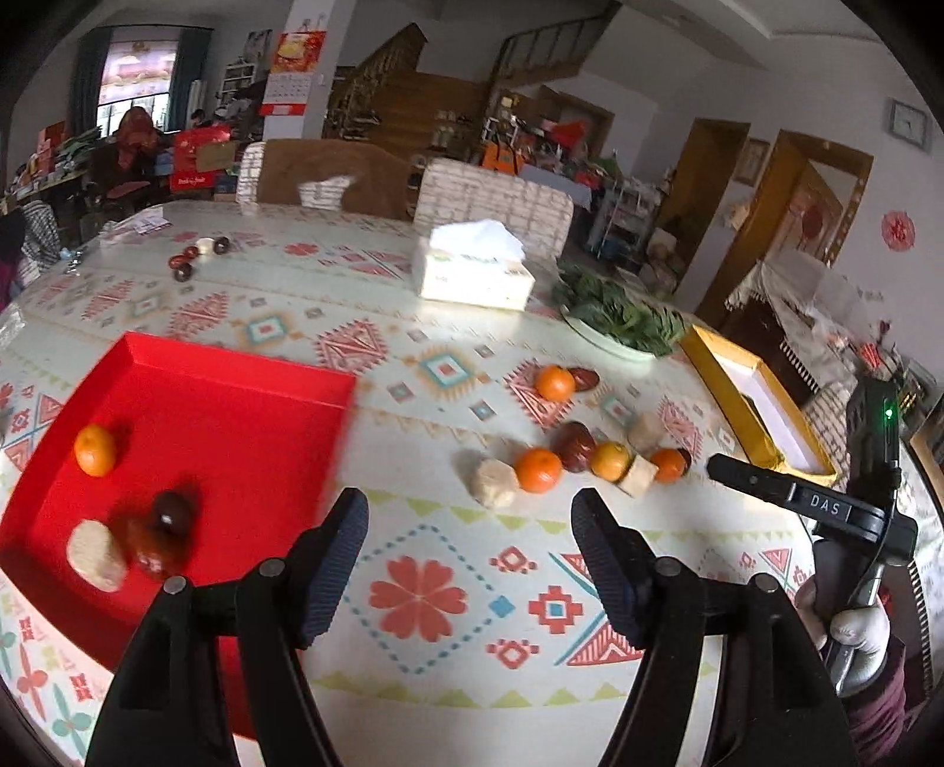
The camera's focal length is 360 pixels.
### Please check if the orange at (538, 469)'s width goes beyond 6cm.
No

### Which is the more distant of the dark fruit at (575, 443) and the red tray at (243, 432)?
The dark fruit

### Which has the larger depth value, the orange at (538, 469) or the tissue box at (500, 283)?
The tissue box

